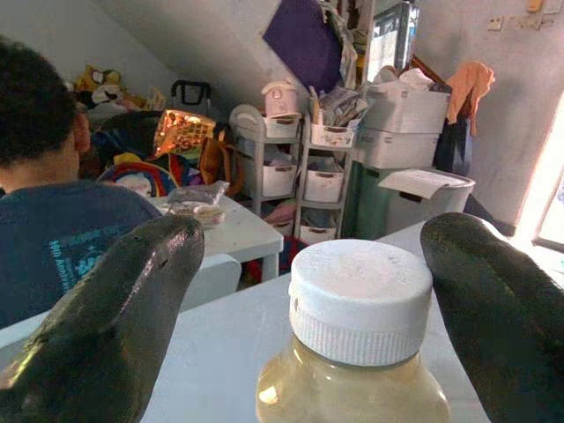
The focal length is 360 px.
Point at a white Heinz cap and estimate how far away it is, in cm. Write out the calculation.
Pixel: (361, 293)
Edges: (290, 295), (428, 310)
Size in the image = √((428 - 290)² + (310 - 295)²) = 139 px
True size ≈ 3.2 cm
Distance = focal length · true size / size in the image = 360 · 3.2 / 139 = 8.3 cm
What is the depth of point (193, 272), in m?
0.098
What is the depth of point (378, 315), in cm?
7.6
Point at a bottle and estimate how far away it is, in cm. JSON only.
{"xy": [351, 367], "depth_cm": 7.9}
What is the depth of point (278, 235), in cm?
104.6
